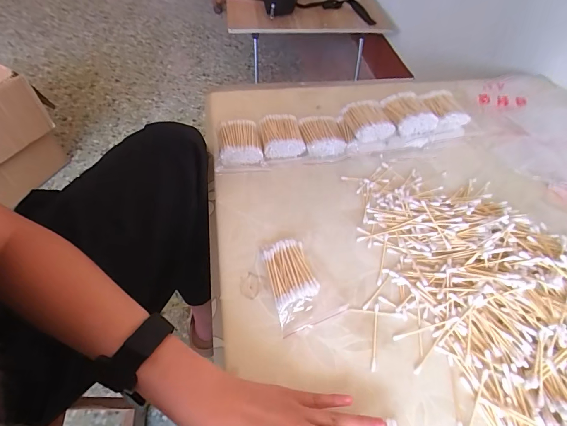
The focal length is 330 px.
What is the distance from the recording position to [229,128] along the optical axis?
1.630ft

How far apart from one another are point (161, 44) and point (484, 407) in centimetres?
173.8

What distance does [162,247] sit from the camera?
42.1 cm

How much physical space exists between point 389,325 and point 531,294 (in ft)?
0.501

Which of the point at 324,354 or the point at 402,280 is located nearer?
the point at 324,354

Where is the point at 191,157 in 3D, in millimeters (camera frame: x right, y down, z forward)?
(-120, -72, 429)

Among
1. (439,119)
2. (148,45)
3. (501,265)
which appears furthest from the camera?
(148,45)

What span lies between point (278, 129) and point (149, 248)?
0.824ft

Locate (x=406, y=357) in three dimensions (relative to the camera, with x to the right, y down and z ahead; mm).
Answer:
(124, 146, 330)

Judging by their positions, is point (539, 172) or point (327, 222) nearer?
point (327, 222)

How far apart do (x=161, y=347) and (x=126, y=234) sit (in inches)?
7.73

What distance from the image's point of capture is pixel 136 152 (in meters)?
0.419

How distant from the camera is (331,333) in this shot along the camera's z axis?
34.3cm

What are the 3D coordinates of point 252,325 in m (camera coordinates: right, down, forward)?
(-0.032, 0.118, 0.342)

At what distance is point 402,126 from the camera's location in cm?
48.6

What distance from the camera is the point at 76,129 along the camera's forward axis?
1.133 m

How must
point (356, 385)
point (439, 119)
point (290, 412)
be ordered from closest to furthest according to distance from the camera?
point (290, 412) < point (356, 385) < point (439, 119)

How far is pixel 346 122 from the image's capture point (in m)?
0.506

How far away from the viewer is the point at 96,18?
166.2 cm

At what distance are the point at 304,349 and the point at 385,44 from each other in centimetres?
128.0

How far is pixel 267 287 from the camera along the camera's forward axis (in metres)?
0.370

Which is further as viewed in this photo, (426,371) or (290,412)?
(426,371)

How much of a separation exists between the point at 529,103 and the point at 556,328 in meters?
0.460
